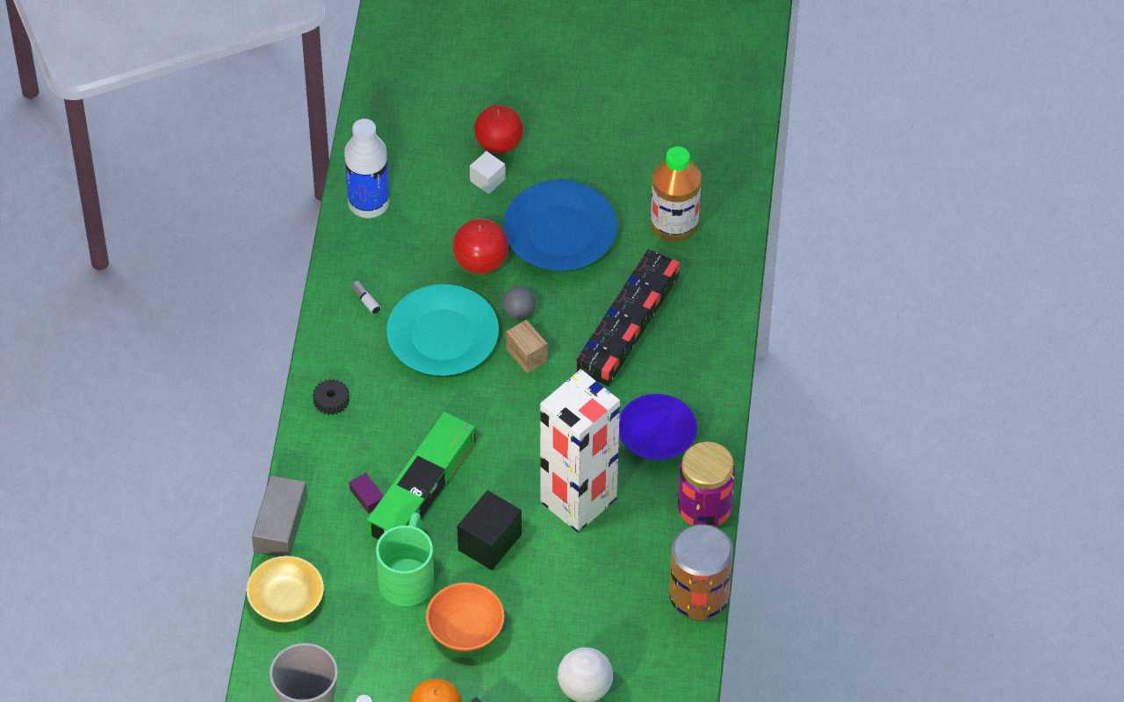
Could you tell me how far apart the bowl at pixel (464, 616) and the jar at pixel (706, 484) really are? Answer: 0.3 m
Which is nearer to the camera, would you say: the spot at pixel (27, 193) or the spot at pixel (700, 18)? Answer: The spot at pixel (700, 18)
I'm checking: the bowl at pixel (464, 616) further than 9.8 m from the camera? Return a boolean. Answer: False
Between the spot at pixel (755, 425) and the block at pixel (279, 516), what's closest to the camera? Answer: The block at pixel (279, 516)
How far does the battery at pixel (365, 297) lie from the point of view of this shot? Answer: 4.8 m
How far apart, point to point, are the block at pixel (279, 516) and the battery at pixel (365, 297)? Answer: 0.4 m
Estimate the distance that separates the spot at pixel (755, 425) and the spot at pixel (700, 18). Answer: 0.9 m
Which sits further from the lens, the spot at pixel (767, 437) or the jar at pixel (706, 484)? Answer: The spot at pixel (767, 437)
